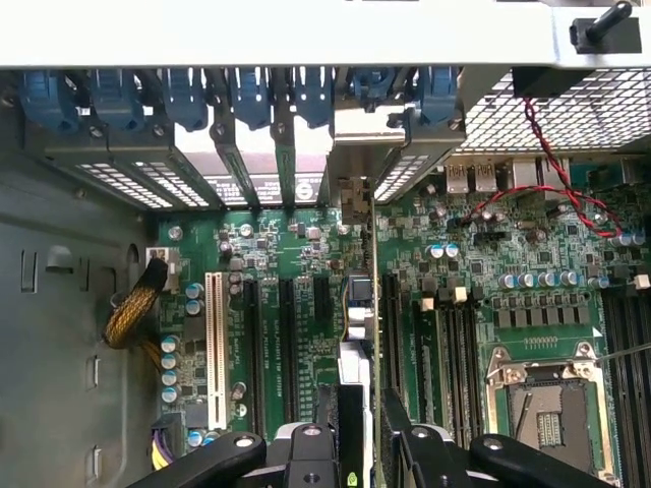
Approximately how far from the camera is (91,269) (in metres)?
0.173

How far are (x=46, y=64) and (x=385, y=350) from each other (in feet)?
0.676

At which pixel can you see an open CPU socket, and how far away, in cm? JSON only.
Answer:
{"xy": [544, 402], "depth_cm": 24.3}

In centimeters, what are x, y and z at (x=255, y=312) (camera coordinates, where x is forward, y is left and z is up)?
(23.3, 4.0, -3.7)

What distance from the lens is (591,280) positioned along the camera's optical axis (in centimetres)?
25.5

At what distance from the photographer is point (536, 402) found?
0.795ft

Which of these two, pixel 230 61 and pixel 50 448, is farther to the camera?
pixel 50 448

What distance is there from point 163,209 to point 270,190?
69 millimetres

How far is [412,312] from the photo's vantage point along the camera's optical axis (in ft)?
0.798

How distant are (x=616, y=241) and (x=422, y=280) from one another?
0.133 m

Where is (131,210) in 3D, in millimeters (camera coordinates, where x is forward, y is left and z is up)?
(218, 106, 21)

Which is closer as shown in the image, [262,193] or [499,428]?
[262,193]

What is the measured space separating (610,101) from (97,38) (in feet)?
0.607

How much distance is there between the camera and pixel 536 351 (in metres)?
0.247

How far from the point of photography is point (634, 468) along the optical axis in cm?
24.4

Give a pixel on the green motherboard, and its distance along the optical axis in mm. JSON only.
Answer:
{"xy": [509, 264], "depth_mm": 252}

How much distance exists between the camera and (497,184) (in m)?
0.250

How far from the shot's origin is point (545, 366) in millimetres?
246

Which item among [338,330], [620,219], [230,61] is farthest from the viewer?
[620,219]

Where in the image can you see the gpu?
(356, 306)
